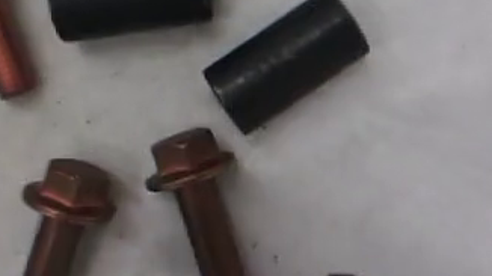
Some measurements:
Operator: If I drew a straight line from the bolt near (x=207, y=228) to the sleeve near (x=284, y=59), how long would it be? No need to be exact.
Robot: 4 centimeters
Operator: The sleeve near (x=284, y=59), length end to end? No need to be exact.
Robot: 3 centimeters
Operator: How far does the sleeve near (x=284, y=59) lie from the point of view of this shot? No need to be exact.
Robot: 15 centimeters
Operator: What's the camera depth reading for the bolt near (x=207, y=228)? No need to be exact.
Robot: 16 centimeters
